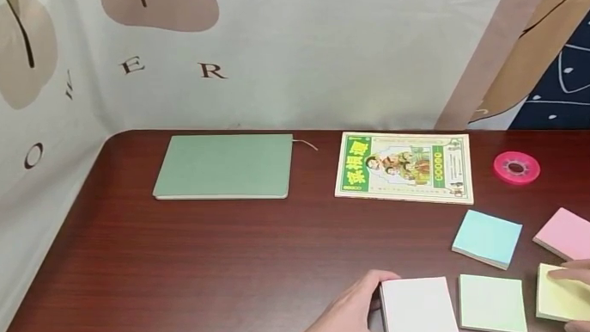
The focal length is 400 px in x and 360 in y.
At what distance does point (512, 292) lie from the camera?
0.478 meters

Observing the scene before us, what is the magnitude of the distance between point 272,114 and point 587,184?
51.3 centimetres

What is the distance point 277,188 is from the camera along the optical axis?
63.2 centimetres

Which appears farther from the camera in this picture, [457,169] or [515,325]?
[457,169]

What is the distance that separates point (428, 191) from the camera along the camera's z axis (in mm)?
604

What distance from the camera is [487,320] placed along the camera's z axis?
1.501ft

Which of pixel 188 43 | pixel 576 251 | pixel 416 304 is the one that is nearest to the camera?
pixel 416 304

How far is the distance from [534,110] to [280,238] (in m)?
0.479

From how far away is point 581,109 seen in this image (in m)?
0.650

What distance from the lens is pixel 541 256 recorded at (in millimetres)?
511

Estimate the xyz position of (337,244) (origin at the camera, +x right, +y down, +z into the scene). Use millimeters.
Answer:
(60, 123, 560)

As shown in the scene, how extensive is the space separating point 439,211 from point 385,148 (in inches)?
6.07

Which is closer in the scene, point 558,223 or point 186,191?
point 558,223

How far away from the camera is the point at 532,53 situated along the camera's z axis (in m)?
0.564

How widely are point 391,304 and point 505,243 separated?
0.205 meters

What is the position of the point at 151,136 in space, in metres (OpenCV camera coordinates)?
(-0.254, -0.057, 0.753)

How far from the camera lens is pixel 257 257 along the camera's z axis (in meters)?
0.560

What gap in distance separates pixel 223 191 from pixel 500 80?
45.9 centimetres

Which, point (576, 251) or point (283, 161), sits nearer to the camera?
point (576, 251)

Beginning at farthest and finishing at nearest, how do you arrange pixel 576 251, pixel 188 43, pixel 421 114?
pixel 421 114 → pixel 188 43 → pixel 576 251

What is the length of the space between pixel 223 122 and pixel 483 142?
1.467 ft

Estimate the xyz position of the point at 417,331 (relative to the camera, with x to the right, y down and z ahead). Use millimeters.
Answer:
(135, 202, 420)

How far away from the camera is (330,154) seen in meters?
0.672
